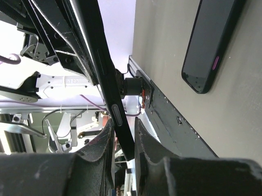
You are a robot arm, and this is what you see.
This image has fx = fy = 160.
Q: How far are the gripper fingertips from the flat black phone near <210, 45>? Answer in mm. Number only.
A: 161
